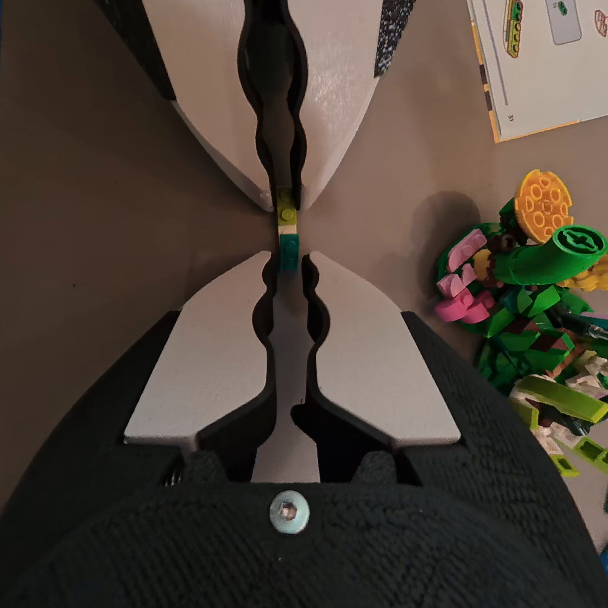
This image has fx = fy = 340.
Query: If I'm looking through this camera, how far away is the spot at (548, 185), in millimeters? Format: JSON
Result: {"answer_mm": 143}
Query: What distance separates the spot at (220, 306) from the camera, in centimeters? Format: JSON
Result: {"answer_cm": 9.6}
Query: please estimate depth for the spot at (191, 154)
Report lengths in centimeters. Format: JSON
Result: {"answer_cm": 13.8}
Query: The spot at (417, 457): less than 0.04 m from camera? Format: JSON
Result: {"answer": false}
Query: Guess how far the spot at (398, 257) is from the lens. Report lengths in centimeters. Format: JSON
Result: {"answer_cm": 16.4}
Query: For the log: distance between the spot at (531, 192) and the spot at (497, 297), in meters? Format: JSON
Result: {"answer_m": 0.049}
